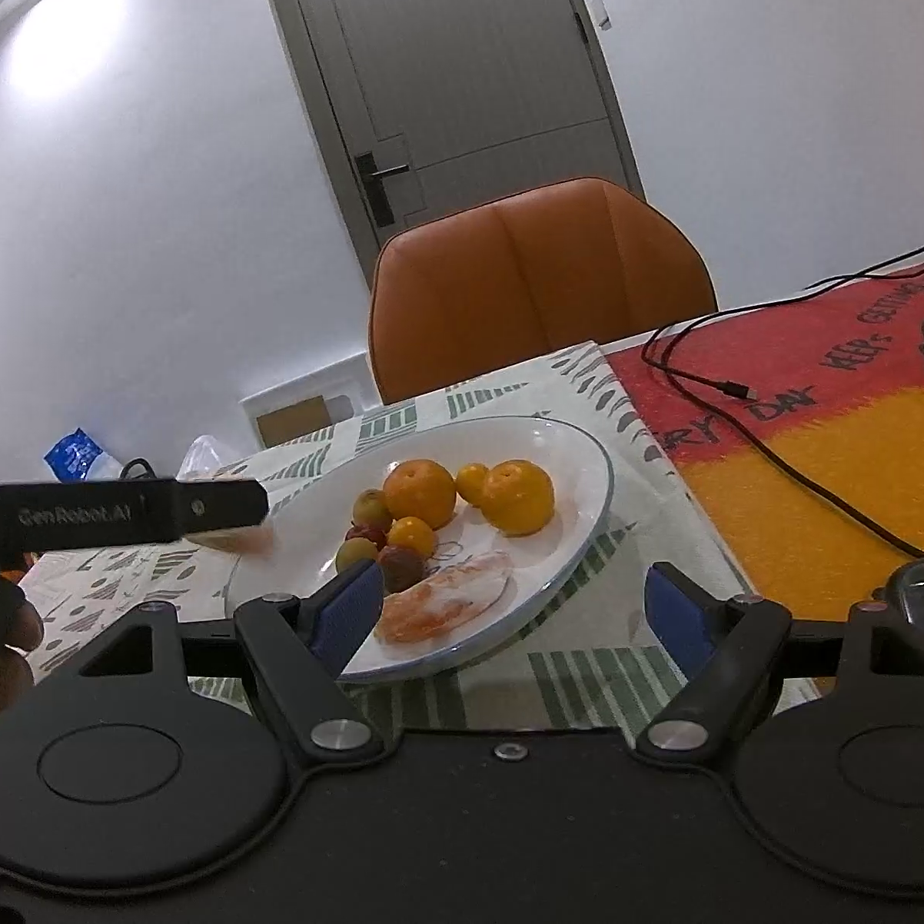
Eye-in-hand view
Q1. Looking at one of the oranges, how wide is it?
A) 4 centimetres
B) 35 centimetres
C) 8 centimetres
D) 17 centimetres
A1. A)

